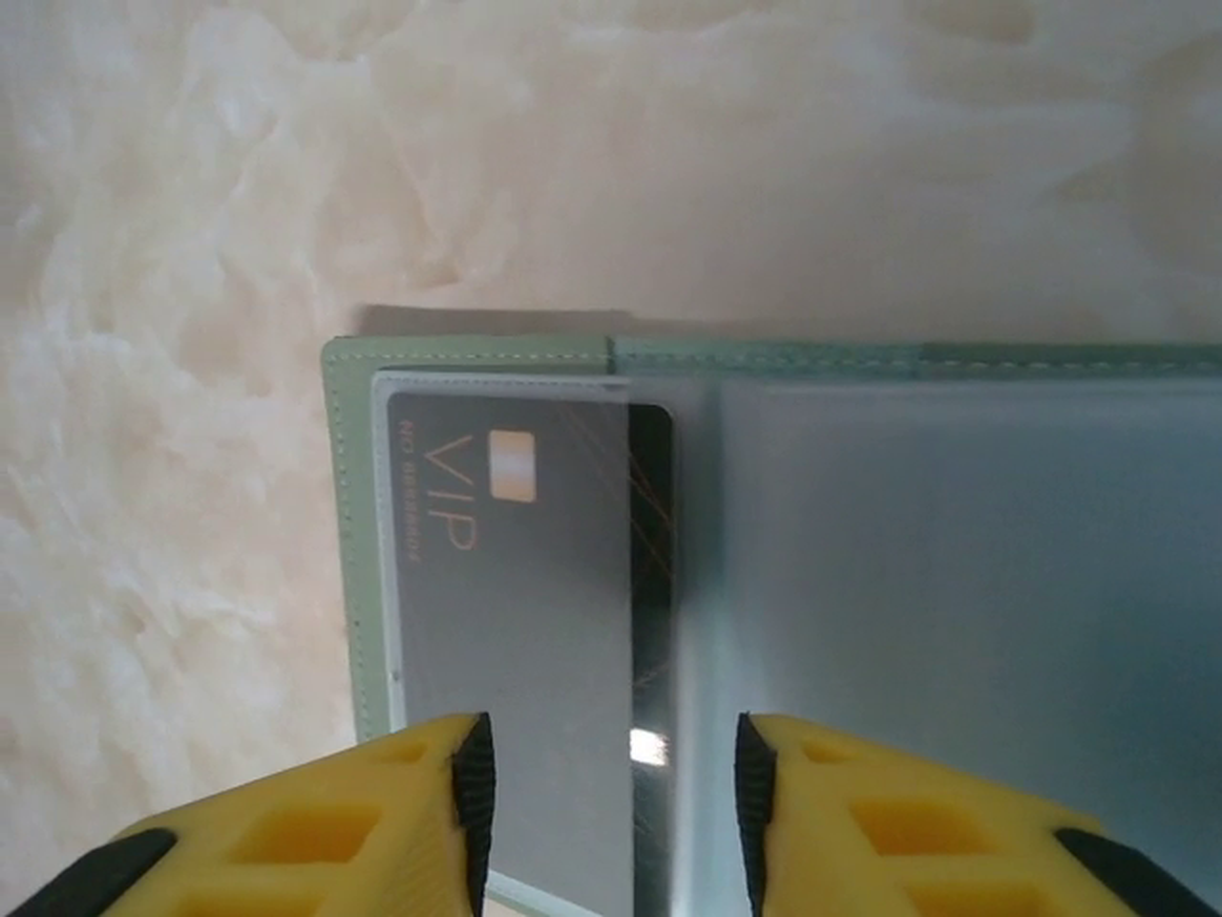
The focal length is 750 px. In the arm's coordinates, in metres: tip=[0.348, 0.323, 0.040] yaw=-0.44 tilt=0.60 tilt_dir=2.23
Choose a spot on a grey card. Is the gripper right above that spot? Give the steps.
Grey card: at (518, 612)
Where the gripper would land: (682, 689)
Offset right in the image ≈ -0.029 m
Offset up in the image ≈ 0.006 m
Image right, in the arm's axes = (cos(yaw), sin(yaw)) = (cos(-0.44), sin(-0.44)) = (0.905, -0.426)
Image up, in the arm's axes = (-sin(yaw), cos(yaw)) = (0.426, 0.905)
Move = offset right × image right + offset up × image up = -0.029 × (0.905, -0.426) + 0.006 × (0.426, 0.905) = (-0.024, 0.018) m
Target = tip + move = (0.348, 0.323) + (-0.024, 0.018) = (0.324, 0.341) m
Length of the move = √((-0.024)² + 0.018²) = 0.030 m
Lined up (within 0.02 m)? 0.030 ≥ 0.02, so no
